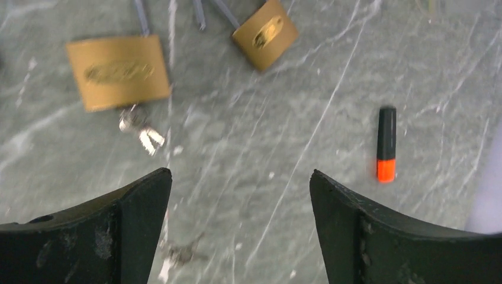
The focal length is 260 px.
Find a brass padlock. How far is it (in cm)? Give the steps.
Position in the image: (266, 35)
Opposite edges: (246, 54), (287, 15)
Apparent size = √((287 - 246)² + (54 - 15)²) = 57 px
True size ≈ 5.5 cm
Depth = focal length × true size / apparent size = 260 × 5.5 / 57 = 25.1 cm
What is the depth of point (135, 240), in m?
0.103
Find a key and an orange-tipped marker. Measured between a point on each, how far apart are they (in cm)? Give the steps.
Key: pixel (133, 123), depth ≈ 22.7 cm
Orange-tipped marker: pixel (386, 143), depth ≈ 34.9 cm
Difference in the image plane ≈ 29.1 cm
Depth difference = 34.9 - 22.7 = 12.2 cm
Distance = √(difference in the image plane² + depth difference²) = √(29.1² + 12.2²) = 31.6 cm
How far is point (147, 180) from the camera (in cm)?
11.7
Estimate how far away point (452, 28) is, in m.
0.364
